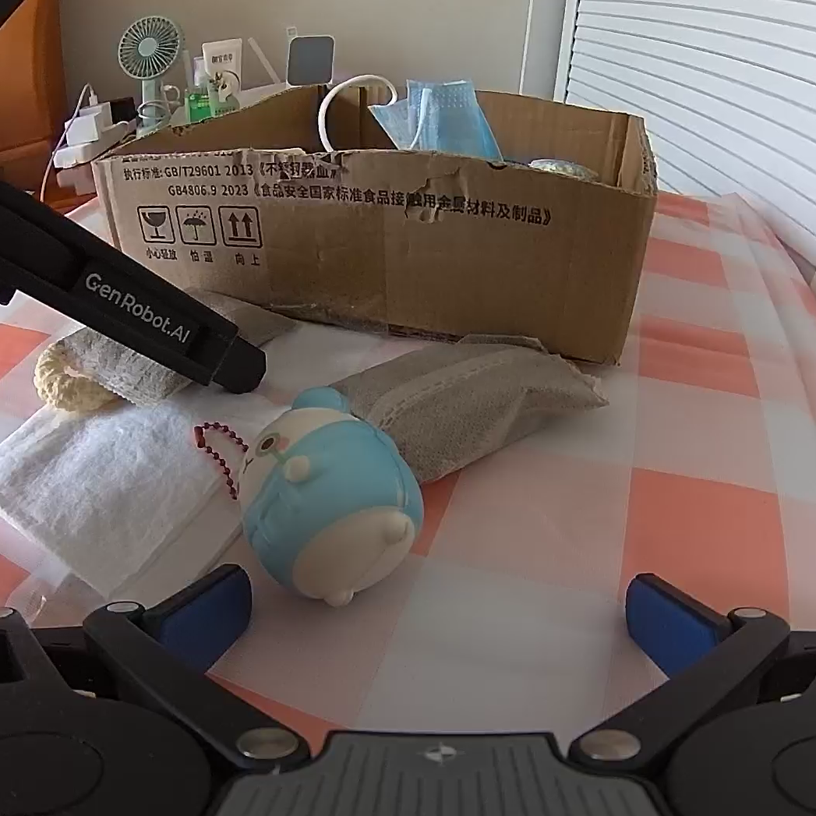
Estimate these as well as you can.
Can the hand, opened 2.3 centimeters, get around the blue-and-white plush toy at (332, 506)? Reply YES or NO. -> NO
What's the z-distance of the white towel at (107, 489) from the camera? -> Depth: 17 centimeters.
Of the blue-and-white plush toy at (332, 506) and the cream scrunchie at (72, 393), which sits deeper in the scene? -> It's the cream scrunchie.
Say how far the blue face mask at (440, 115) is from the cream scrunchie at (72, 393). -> Straight line: 17 centimeters.
